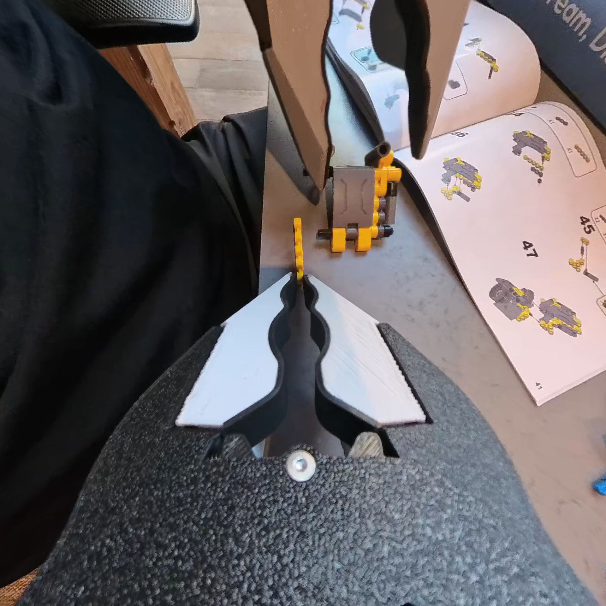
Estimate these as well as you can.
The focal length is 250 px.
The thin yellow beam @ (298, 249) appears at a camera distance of 15.2 cm.
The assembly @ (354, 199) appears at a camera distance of 14.7 cm.
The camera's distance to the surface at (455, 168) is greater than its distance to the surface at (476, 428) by 10.2 cm.
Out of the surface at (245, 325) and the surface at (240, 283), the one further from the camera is the surface at (240, 283).
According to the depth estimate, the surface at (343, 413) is 6.8 cm from the camera.
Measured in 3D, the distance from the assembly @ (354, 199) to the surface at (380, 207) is 2.0 cm.
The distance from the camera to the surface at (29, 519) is 11.2 cm.
